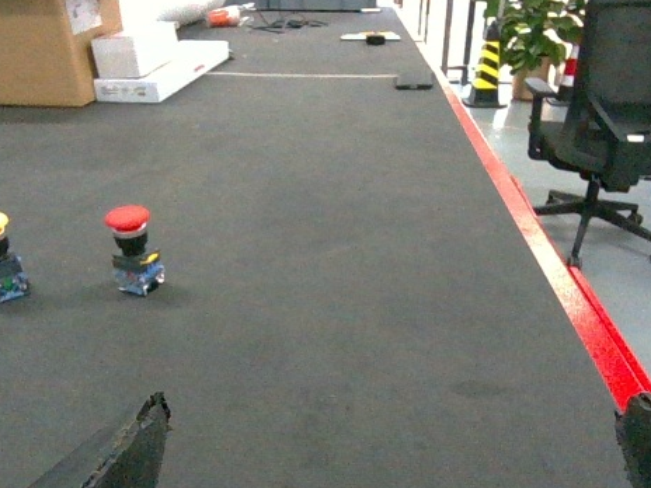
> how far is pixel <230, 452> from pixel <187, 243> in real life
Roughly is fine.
321 mm
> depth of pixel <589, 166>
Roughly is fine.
2107 mm
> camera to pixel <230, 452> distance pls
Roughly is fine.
364 mm
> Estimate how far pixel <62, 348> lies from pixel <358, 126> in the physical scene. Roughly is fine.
720 mm
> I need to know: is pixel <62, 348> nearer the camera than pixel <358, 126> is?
yes
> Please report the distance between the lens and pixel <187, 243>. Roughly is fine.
639 mm
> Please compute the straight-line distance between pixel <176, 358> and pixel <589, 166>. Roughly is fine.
2029 mm
